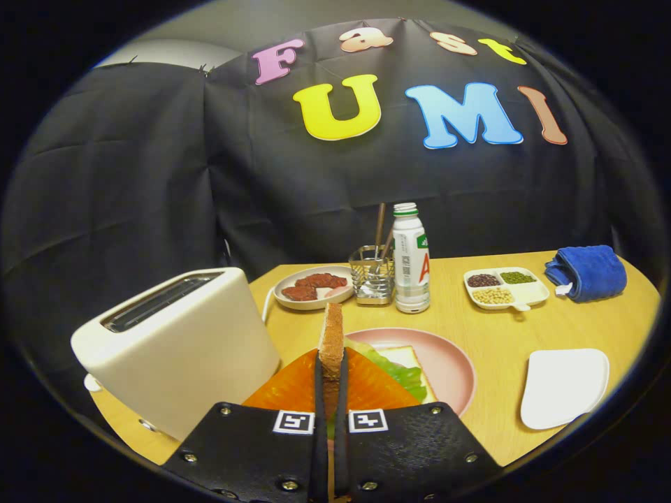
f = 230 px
The pink plate seen at column 451, row 363 lies at roughly 21 cm from the camera.
As the crow flies, the green cap seen at column 406, row 211 to the pink plate seen at column 451, row 363 is 26 cm.
The distance between the camera and the green cap seen at column 406, row 211 comes out to 34 cm.
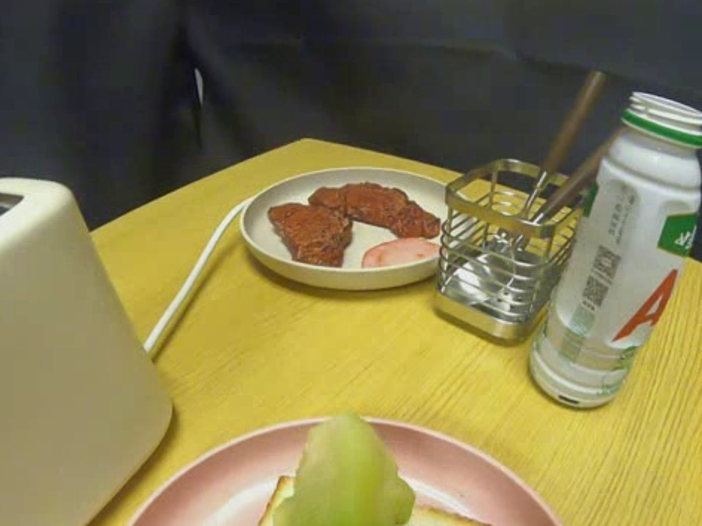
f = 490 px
The spot at column 356, row 54 lies at roughly 66 cm from the camera.
As the crow flies, the spot at column 488, row 34 to the spot at column 220, row 39 is 47 cm.
The distance between the camera and the spot at column 597, row 222 comes out to 21 cm.
